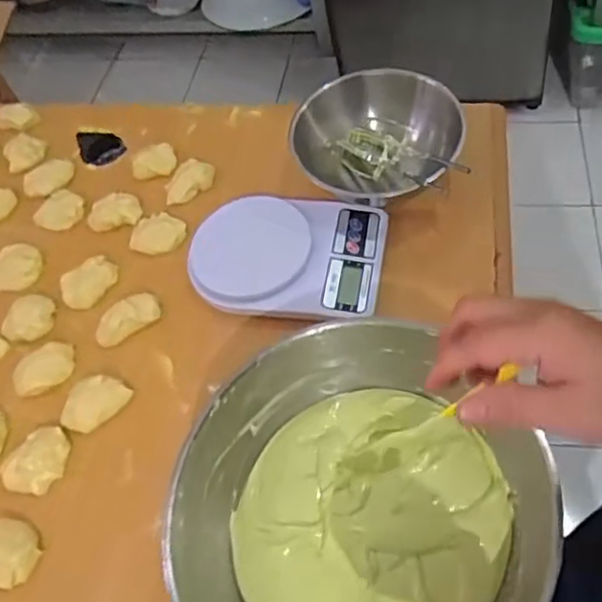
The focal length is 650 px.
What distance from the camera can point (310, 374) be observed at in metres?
0.56

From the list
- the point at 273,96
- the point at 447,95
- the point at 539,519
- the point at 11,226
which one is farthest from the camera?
the point at 273,96

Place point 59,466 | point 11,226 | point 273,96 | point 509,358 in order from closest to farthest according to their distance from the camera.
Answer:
1. point 509,358
2. point 59,466
3. point 11,226
4. point 273,96

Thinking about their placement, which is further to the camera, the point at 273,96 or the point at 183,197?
the point at 273,96

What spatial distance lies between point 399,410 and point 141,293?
0.32 meters

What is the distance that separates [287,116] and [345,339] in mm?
400

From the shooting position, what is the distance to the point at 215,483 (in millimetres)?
528

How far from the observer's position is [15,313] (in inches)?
27.78

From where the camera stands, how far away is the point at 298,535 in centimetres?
50.9

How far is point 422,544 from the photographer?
48.9 centimetres

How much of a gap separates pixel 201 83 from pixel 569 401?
6.545 ft

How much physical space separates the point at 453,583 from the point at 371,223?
34.9 centimetres

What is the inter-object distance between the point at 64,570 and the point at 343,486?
24.1 cm

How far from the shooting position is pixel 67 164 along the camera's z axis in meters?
0.81

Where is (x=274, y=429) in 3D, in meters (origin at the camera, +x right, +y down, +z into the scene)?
(-0.019, 0.104, 0.565)

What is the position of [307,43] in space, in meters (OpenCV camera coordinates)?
(0.018, -0.802, 1.935)

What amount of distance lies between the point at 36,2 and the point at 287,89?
0.85 m

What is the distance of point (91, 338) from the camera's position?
0.69m

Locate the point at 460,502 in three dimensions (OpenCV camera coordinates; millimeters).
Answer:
(121, 149, 497)

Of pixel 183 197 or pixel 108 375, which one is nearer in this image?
pixel 108 375

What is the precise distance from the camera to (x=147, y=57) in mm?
2241

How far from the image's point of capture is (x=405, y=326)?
1.706 ft

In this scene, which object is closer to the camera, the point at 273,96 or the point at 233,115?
the point at 233,115
